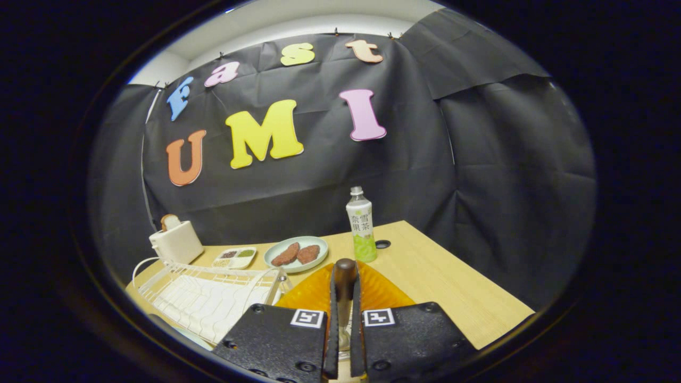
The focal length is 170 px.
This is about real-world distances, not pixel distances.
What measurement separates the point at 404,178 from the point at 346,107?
473 mm

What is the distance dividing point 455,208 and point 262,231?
0.982 metres

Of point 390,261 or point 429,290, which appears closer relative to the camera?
point 429,290

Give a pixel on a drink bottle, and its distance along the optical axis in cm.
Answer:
(362, 226), 39.5 cm

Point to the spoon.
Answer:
(345,269)

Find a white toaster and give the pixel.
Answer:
[175, 241]

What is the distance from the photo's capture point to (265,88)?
24.63 inches

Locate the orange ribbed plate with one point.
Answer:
(310,293)

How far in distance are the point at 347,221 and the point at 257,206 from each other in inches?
16.51

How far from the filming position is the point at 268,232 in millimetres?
720

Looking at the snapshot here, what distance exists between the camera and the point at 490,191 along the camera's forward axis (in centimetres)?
54.9

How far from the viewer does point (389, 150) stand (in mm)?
746

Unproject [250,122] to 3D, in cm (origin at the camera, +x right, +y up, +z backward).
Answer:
(-44.7, 39.5, -64.9)

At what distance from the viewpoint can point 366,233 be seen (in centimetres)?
39.9

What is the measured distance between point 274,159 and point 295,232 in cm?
38.9

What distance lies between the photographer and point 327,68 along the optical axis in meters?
0.659

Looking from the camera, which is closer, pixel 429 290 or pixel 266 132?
pixel 429 290

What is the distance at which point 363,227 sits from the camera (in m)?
0.395

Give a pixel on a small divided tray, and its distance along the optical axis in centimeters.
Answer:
(235,258), 45.5 centimeters

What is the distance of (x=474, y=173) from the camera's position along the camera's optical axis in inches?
24.37

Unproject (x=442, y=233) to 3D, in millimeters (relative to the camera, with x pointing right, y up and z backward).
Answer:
(535, -242, -809)

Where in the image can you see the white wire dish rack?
(207, 297)

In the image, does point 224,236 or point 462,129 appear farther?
point 224,236
